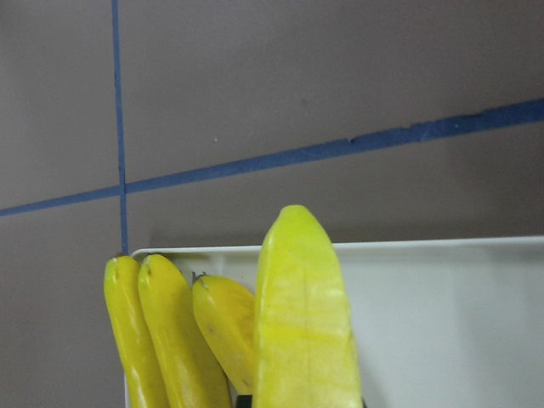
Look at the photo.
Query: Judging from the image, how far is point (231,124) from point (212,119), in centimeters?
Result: 2.1 cm.
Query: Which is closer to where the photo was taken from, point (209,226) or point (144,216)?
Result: Point (209,226).
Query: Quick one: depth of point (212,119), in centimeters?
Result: 29.8 cm.
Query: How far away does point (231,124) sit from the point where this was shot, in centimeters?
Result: 28.6 cm.
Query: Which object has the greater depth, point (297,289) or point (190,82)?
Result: Point (190,82).
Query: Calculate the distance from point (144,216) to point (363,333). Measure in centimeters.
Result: 21.9 cm.
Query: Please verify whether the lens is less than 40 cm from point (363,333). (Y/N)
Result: Y.
